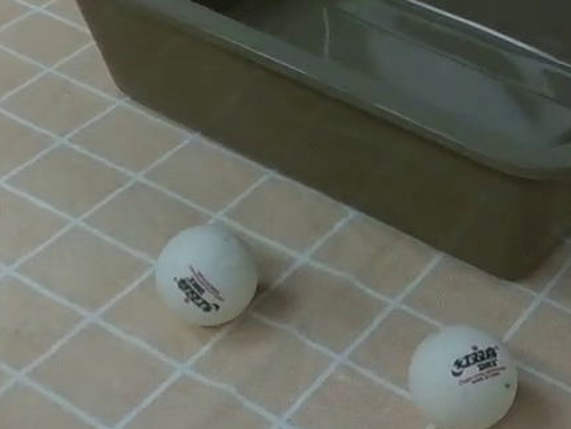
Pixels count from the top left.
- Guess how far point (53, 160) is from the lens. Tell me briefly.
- In this image, the depth of point (53, 160) is roughly 0.576 m.
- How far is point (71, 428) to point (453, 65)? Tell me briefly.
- The vector from point (71, 428) to point (453, 65) has a length of 0.291 m.
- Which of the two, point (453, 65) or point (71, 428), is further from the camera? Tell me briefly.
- Of point (453, 65) and point (71, 428), the camera is farther from point (453, 65).
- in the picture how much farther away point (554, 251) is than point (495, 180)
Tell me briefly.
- How much farther point (554, 251) is than point (495, 180) from the camera: 0.069 m.
